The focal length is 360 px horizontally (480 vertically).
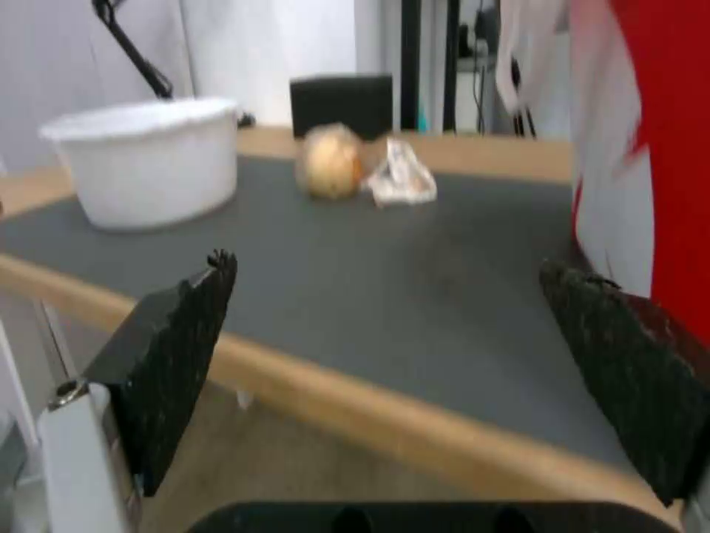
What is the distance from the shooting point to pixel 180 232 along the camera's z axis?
16.56 inches

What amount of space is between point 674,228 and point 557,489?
11.0 cm

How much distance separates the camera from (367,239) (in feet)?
1.28

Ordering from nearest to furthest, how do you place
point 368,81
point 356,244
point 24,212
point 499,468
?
point 499,468, point 356,244, point 24,212, point 368,81

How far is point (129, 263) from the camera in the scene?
0.37m

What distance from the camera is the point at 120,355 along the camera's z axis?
3.04 inches

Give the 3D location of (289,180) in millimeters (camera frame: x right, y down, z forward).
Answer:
(-101, -100, 548)

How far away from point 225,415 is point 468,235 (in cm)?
115.7

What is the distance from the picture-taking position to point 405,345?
0.26 meters

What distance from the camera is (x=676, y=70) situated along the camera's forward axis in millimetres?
156

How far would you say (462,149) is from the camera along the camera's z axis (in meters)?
0.67

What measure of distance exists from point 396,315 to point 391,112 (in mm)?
620

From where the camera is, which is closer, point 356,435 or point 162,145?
point 356,435

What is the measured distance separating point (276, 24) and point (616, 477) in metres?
0.97

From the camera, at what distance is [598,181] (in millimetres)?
229

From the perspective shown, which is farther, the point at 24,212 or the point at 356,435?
the point at 24,212

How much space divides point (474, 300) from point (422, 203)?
18.4cm

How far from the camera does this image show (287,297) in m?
0.31

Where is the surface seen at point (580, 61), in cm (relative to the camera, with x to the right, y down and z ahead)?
(14.4, -9.9, 22.8)

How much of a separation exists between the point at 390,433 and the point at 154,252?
0.987ft

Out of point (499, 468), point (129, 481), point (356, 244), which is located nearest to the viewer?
point (129, 481)

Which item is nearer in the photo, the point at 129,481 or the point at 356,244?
the point at 129,481

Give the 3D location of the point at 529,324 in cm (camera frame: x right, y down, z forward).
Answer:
(13.2, 3.2, 27.3)
